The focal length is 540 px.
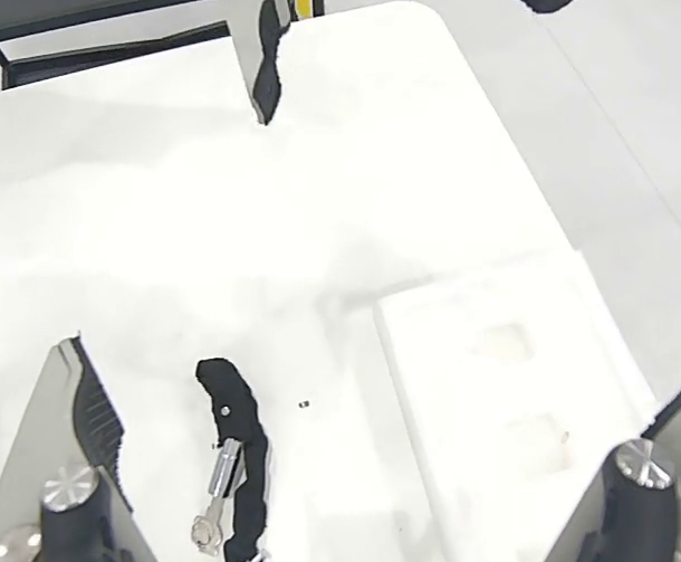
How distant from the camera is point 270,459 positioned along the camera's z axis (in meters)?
0.460

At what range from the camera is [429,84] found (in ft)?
2.128

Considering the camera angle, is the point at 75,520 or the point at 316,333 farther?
the point at 316,333

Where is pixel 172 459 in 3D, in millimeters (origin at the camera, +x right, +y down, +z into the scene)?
(-150, 156, 462)

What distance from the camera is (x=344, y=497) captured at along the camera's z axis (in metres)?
0.446

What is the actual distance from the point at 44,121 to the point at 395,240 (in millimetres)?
425

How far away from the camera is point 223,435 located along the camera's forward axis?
0.457 m

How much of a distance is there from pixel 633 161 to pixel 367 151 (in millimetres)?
1146

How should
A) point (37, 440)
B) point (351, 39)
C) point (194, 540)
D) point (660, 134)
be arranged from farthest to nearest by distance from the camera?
point (660, 134) → point (351, 39) → point (194, 540) → point (37, 440)

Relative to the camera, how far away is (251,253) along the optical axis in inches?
21.63

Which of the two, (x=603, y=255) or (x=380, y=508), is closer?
(x=380, y=508)

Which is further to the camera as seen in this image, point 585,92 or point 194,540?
point 585,92

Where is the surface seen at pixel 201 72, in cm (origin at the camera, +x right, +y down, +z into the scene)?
(-17.1, -25.0, 65.7)

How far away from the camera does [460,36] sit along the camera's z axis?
1.685m

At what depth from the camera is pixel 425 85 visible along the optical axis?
0.649m

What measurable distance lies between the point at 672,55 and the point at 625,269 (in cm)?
83.4

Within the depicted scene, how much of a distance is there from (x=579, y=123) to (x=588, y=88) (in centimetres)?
14.7

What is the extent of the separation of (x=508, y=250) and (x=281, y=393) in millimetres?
272

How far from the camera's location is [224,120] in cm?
62.5

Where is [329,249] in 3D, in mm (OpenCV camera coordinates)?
(-16, -31, 550)

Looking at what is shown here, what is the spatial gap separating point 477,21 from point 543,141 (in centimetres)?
51.7

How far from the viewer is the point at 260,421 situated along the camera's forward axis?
1.559 feet

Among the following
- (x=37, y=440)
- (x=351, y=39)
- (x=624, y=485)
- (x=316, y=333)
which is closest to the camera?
(x=624, y=485)
